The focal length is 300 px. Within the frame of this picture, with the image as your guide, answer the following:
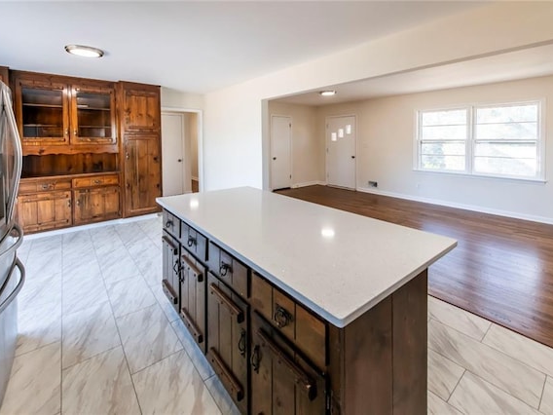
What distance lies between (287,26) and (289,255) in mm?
2344

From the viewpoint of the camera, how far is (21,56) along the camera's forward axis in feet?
11.8

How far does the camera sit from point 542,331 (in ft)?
7.16

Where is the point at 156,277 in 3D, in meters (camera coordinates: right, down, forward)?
(-1.25, 0.72, 3.17)

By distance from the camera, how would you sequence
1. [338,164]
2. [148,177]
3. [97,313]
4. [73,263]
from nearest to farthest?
[97,313]
[73,263]
[148,177]
[338,164]

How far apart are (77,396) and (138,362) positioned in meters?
0.34

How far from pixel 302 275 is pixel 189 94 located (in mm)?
5876

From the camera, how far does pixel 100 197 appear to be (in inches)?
196

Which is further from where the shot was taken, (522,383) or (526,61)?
(526,61)

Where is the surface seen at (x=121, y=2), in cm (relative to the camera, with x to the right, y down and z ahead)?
(-117, -154, 229)

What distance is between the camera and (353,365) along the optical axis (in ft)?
3.17

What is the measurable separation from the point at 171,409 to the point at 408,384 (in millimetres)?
1183

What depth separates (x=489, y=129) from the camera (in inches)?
221

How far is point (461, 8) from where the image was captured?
94.0 inches

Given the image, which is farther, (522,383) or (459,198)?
(459,198)

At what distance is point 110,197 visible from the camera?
507 centimetres

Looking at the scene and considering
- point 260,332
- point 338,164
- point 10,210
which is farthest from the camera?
point 338,164

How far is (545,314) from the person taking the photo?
2.39 metres

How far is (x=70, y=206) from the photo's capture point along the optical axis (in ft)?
15.3

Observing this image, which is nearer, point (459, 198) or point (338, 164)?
point (459, 198)

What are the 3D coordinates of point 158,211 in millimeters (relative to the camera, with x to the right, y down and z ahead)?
(-2166, 80, 5585)

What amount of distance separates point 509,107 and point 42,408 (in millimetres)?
7055

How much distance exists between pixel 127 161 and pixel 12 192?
367 centimetres
